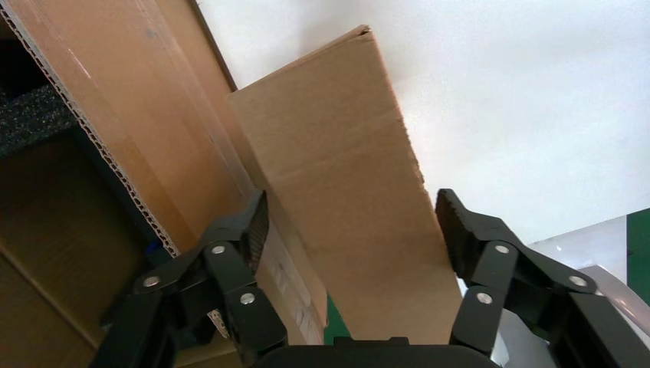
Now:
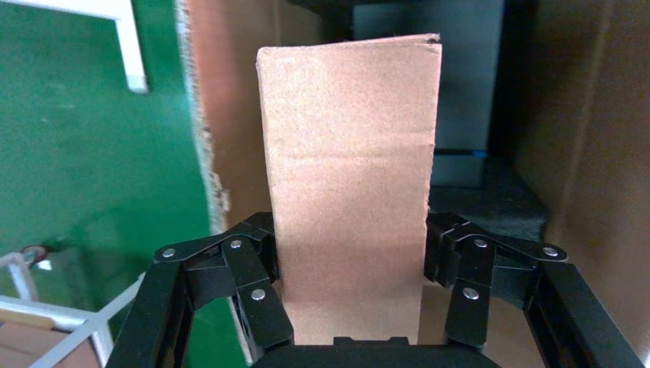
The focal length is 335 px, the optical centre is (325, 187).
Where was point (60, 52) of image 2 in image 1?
out of view
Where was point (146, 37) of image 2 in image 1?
out of view
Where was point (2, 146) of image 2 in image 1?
out of view
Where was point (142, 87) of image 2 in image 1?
out of view
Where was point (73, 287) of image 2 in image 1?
out of view
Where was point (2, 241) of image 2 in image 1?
out of view
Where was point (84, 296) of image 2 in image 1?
out of view
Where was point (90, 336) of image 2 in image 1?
out of view
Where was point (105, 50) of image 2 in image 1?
out of view
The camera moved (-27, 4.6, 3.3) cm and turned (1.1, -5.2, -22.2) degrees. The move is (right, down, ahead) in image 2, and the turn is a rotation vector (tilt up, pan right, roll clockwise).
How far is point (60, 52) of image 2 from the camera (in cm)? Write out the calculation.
Same point in image 1: out of view, so can't triangulate
Depth by eye: about 101.9 cm
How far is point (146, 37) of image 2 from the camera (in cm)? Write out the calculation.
Same point in image 1: out of view, so can't triangulate
Depth by eye: about 92.2 cm
